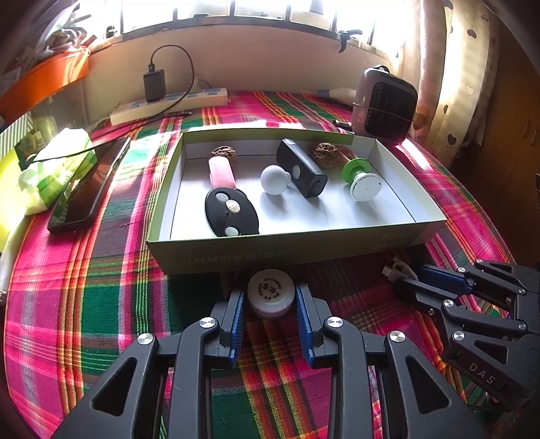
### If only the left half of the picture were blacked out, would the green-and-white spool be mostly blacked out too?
no

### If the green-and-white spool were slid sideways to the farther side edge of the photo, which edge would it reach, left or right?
left

